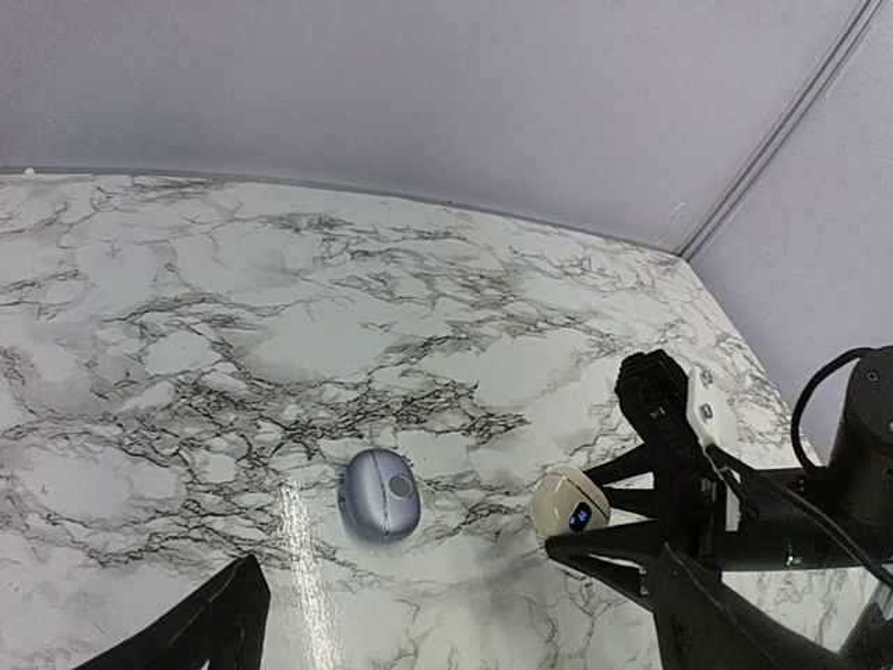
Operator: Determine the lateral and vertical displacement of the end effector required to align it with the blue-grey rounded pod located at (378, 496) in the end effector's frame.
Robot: left: 1.9 inches / down: 4.5 inches
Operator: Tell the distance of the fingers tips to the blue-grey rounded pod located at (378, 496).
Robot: 7.7 inches
